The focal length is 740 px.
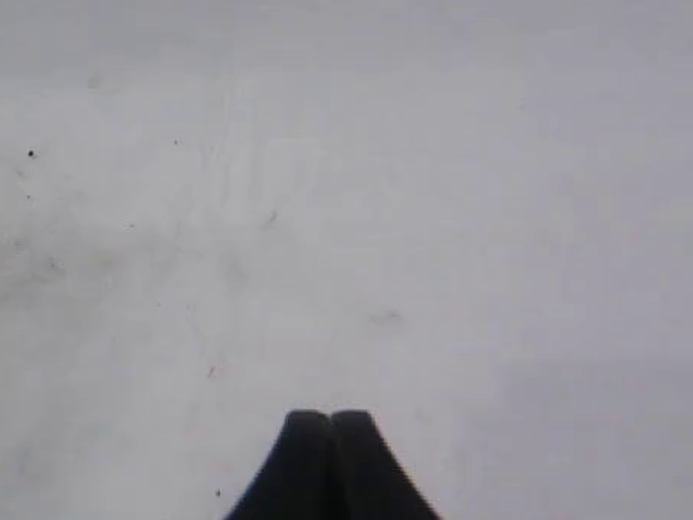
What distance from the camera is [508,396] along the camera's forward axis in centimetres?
22.7

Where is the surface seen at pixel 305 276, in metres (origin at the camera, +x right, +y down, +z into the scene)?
(-0.013, 0.005, 0.236)

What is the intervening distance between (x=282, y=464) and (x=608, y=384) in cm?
17.1

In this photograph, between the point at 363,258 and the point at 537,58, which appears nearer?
the point at 363,258

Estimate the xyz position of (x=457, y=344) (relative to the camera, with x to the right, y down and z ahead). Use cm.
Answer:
(3.5, 2.7, 23.4)

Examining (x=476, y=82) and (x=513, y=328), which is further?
(x=476, y=82)

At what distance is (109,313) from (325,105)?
0.121 metres

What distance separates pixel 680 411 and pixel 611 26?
0.707 ft

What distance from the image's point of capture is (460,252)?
0.849 feet

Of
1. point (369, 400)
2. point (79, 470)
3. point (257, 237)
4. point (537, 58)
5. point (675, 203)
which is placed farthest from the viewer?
point (537, 58)

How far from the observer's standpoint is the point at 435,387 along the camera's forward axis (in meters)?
0.223

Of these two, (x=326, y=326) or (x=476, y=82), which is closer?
(x=326, y=326)

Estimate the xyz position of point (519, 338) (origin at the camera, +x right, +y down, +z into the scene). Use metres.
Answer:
(0.056, 0.026, 0.242)

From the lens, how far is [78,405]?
0.194 meters

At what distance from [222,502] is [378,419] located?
49 millimetres

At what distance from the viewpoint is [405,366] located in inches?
8.85

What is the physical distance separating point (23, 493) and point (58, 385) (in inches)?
1.13

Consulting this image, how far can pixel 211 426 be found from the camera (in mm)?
199

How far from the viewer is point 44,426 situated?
18.9cm

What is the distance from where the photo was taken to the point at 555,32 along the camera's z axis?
1.176 ft

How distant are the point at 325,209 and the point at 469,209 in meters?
0.055

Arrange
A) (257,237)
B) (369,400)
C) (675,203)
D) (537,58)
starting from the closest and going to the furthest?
(369,400) < (257,237) < (675,203) < (537,58)

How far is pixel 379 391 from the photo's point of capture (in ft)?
0.713
